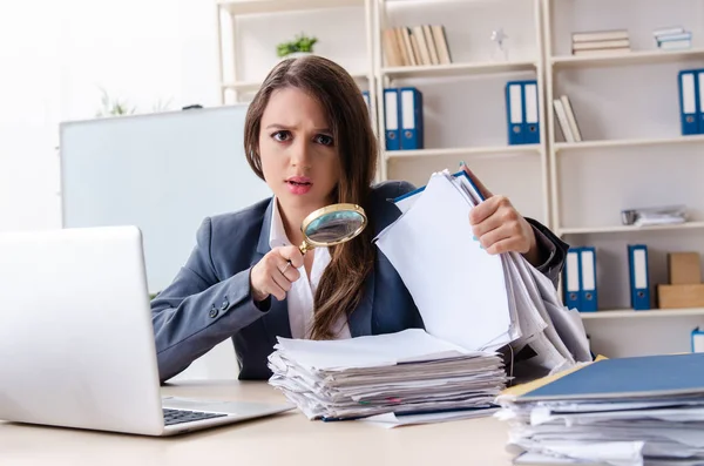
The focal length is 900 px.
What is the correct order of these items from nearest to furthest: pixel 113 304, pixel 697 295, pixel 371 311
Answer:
1. pixel 113 304
2. pixel 371 311
3. pixel 697 295

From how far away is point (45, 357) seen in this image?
1107 millimetres

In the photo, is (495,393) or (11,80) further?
(11,80)

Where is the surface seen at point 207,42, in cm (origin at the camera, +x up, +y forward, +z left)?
(102, 485, 78)

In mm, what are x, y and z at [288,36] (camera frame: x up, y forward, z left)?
(1039, 4781, 339)

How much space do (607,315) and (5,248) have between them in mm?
3545

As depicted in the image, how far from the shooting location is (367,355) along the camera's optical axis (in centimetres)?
117

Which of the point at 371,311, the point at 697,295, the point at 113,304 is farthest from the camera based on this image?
the point at 697,295

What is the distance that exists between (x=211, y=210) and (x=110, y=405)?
1.47m

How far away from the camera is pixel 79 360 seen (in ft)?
3.51

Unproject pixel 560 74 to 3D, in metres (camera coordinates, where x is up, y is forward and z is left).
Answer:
(0.80, 4.55, -1.05)

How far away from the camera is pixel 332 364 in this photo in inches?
44.0

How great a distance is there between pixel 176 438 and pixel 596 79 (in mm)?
3913

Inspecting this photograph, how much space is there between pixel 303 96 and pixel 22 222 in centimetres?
360

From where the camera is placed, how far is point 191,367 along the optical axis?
7.09 feet

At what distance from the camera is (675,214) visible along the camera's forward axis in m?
4.38

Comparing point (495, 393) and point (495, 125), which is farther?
point (495, 125)

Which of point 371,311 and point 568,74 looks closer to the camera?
point 371,311

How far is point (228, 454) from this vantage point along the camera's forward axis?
94 cm

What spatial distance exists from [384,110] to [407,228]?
3089 mm

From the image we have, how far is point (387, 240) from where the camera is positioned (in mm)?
1401

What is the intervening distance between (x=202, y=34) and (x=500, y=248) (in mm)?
3929

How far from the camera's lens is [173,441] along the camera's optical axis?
1.02 meters
